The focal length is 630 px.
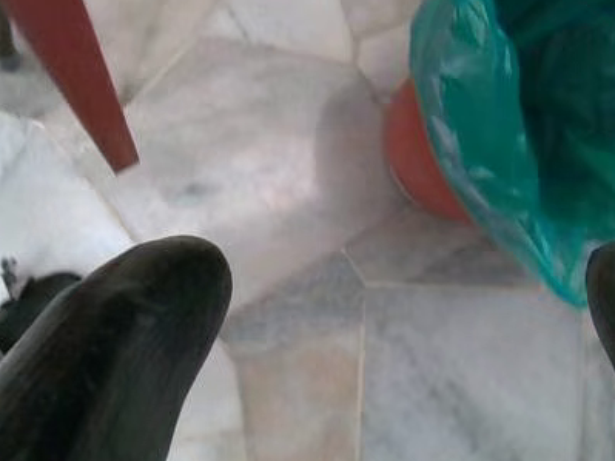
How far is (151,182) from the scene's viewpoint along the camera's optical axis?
0.659m

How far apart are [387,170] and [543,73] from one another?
0.640 ft

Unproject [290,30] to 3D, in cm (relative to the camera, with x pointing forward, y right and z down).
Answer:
(67.9, -1.8, -22.0)

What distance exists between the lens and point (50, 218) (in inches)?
25.42

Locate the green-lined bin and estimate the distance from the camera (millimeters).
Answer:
(566, 73), 582 millimeters

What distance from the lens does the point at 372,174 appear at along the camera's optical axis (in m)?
0.689

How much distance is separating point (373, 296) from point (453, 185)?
267mm

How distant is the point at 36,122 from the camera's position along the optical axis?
643mm

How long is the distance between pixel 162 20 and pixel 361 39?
0.214 metres

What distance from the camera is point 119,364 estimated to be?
6.8cm

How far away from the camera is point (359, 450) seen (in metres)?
0.685

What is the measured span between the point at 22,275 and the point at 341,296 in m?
0.324

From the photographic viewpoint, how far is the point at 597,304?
0.095 metres

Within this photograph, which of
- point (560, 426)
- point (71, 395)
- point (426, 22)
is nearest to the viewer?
point (71, 395)

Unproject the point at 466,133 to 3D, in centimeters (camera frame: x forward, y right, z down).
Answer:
(43.5, 11.4, -7.0)

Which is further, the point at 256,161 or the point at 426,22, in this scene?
the point at 256,161

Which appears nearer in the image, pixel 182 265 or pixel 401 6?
pixel 182 265

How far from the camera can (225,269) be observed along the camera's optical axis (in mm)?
104
